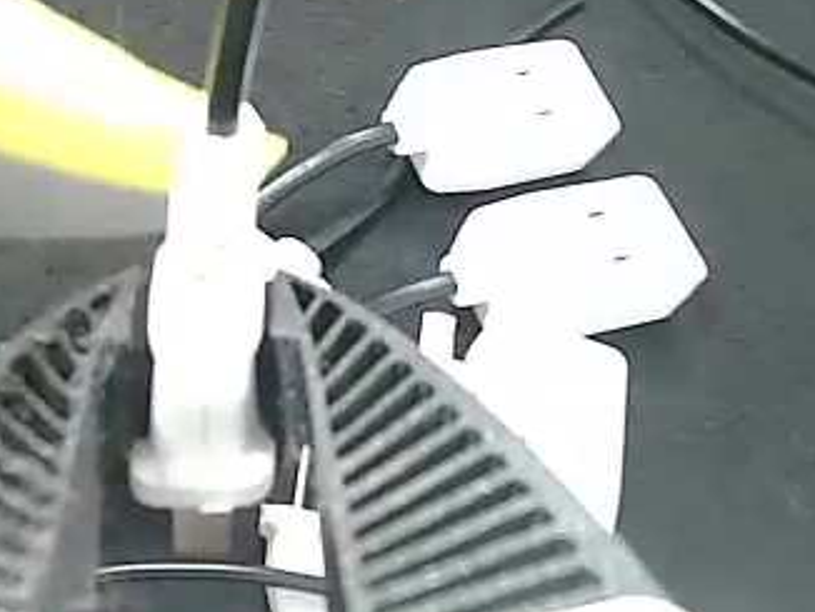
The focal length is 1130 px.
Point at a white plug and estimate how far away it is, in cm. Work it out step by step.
Position in the image: (518, 113)
Endpoints: (487, 50), (513, 182)
Size in the image = √((513 − 487)² + (182 − 50)²) = 135 px
Real size ≈ 3.3 cm
Depth = focal length × real size / size in the image = 1130 × 3.3 / 135 = 27.6 cm
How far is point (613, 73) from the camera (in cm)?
30.7
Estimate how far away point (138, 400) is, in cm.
11.4
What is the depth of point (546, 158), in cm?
27.3
